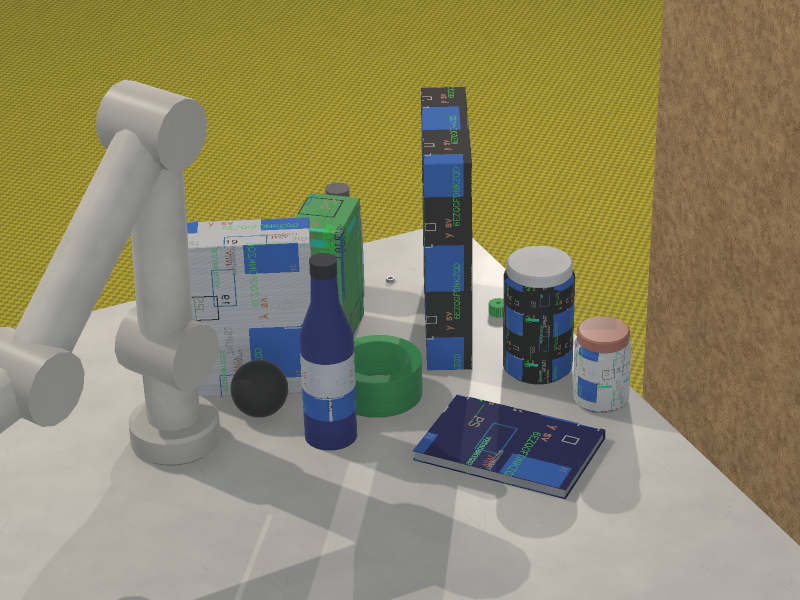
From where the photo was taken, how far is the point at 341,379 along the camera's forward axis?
2.168 metres

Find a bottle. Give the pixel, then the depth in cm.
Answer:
[327, 362], 215.1 cm

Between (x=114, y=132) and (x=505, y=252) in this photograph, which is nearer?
(x=114, y=132)

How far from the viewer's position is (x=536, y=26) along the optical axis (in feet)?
16.933

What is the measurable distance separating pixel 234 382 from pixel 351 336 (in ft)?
0.560

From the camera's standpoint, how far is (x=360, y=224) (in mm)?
2393

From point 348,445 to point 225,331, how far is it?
19.7cm

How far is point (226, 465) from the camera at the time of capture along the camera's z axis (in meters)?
2.191

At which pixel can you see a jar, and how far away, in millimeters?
(538, 315), 2262 millimeters

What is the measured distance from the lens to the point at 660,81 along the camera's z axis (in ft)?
8.932

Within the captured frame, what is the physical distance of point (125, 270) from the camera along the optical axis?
410.2 cm

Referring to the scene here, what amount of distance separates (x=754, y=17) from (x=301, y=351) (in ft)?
2.486

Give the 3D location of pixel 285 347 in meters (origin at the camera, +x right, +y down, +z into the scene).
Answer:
(-0.133, 0.055, 2.279)

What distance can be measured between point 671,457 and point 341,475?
14.50 inches

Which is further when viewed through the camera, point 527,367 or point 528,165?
point 528,165

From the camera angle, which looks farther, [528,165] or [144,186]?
[528,165]

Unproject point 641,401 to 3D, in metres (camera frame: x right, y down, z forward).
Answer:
(0.281, 0.118, 2.284)

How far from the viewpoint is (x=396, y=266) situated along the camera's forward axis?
256.4 centimetres

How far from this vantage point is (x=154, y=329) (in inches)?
83.65
